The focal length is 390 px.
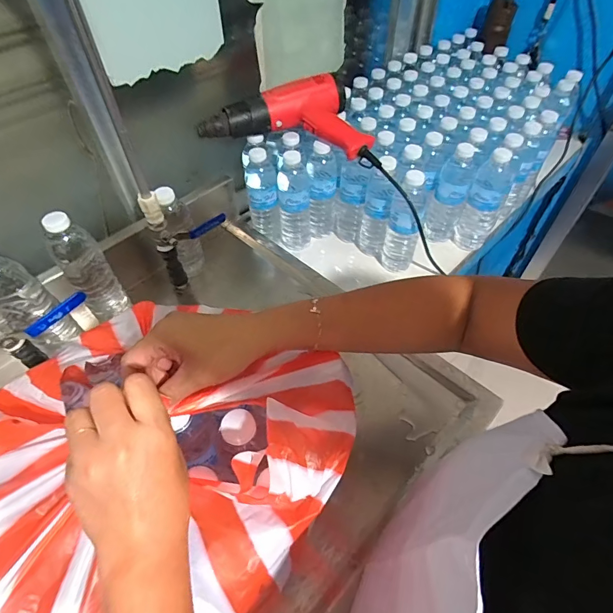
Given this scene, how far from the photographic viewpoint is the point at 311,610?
43.1 centimetres

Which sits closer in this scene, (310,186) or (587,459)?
(587,459)

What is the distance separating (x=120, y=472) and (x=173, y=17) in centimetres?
60.3

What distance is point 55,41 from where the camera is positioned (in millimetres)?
487

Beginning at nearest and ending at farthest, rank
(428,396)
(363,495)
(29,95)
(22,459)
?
(22,459)
(363,495)
(428,396)
(29,95)

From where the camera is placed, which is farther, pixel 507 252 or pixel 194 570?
pixel 507 252

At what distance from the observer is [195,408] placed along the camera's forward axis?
33.7 centimetres

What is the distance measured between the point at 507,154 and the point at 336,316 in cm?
51.4

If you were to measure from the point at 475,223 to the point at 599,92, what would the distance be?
1.817ft

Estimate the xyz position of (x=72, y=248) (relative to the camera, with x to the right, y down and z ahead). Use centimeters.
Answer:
(-33.3, -8.2, 54.7)

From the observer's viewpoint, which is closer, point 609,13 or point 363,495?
point 363,495

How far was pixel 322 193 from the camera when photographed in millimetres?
745

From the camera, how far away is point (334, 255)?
0.802 metres

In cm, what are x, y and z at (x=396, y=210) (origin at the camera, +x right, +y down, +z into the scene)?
(16.4, -17.4, 69.8)

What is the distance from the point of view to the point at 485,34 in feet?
3.301

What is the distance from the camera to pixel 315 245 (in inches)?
32.01

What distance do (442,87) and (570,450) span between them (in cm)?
84.2

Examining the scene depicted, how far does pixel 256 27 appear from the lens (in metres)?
0.669

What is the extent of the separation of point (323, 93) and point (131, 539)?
69.5 cm

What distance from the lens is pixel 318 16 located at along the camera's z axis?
2.460ft

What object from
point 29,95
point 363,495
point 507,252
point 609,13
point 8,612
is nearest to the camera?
point 8,612

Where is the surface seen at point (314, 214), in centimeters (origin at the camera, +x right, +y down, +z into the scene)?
(1.7, -18.7, 78.1)

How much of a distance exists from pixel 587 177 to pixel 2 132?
1405mm
